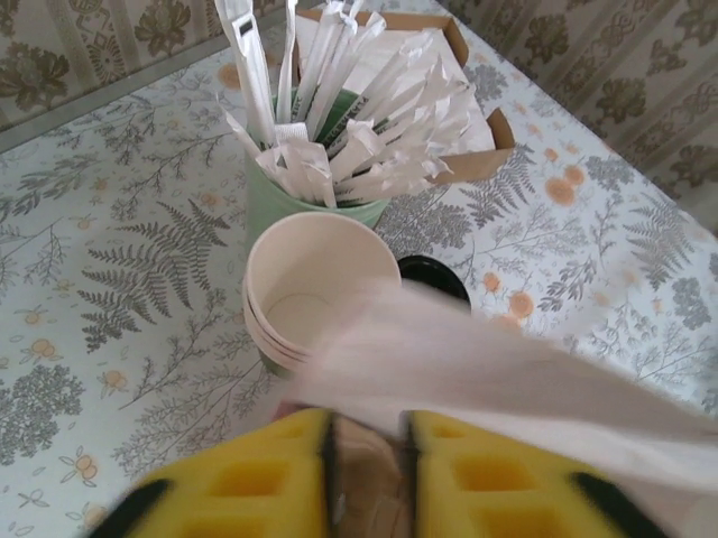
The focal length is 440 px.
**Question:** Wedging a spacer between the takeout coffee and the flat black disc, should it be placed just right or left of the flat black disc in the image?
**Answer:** left

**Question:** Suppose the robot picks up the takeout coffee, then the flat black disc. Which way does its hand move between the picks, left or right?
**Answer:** right

